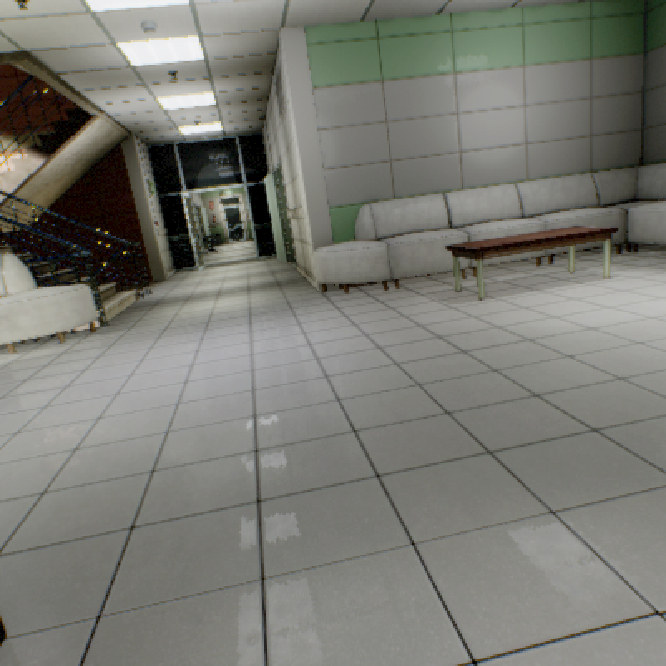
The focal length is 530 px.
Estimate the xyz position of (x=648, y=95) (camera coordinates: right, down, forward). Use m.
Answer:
(4.51, -3.35, 7.67)

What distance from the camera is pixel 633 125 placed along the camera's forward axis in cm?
781

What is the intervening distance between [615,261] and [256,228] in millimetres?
10306

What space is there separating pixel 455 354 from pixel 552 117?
5481 millimetres

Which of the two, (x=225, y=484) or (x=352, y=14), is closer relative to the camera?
(x=225, y=484)

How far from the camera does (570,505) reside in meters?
1.79

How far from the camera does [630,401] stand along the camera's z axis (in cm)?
256

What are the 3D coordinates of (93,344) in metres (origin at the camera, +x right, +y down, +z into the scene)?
(-2.67, 0.15, 6.03)

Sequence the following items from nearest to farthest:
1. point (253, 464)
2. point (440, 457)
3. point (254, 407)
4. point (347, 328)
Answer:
point (440, 457), point (253, 464), point (254, 407), point (347, 328)

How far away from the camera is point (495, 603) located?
1405 millimetres

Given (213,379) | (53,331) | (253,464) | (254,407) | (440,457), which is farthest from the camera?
(53,331)

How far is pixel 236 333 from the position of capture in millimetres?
5559

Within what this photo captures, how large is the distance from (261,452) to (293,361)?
162 centimetres

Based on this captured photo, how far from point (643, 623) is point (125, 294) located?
9022mm

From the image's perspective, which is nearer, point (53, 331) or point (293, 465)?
point (293, 465)

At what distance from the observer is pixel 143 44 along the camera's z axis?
675 centimetres

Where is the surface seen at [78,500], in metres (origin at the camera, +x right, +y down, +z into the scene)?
(-1.13, 0.76, 2.37)

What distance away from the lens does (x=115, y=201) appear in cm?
1254

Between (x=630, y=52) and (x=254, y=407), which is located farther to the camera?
(x=630, y=52)

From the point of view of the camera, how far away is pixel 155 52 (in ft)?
23.3

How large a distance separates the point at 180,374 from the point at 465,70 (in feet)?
18.8

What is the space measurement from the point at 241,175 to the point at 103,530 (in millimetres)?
13675

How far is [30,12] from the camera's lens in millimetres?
5471
